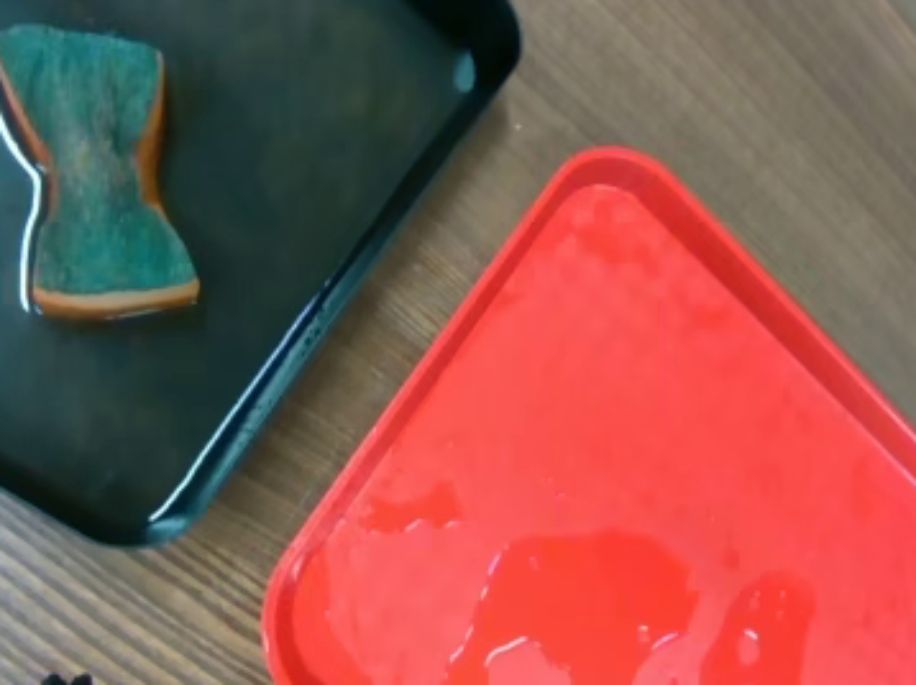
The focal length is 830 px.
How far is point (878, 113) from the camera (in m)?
0.508
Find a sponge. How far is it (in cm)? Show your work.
Position in the image: (83, 80)
Endpoints: (72, 35), (119, 315)
Apparent size = √((119 − 72)² + (315 − 35)²) = 284 px
Physical size ≈ 9.4 cm
Distance = focal length × physical size / apparent size = 830 × 9.4 / 284 = 27.5 cm
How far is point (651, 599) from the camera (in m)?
0.405
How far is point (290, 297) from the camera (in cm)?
33.2
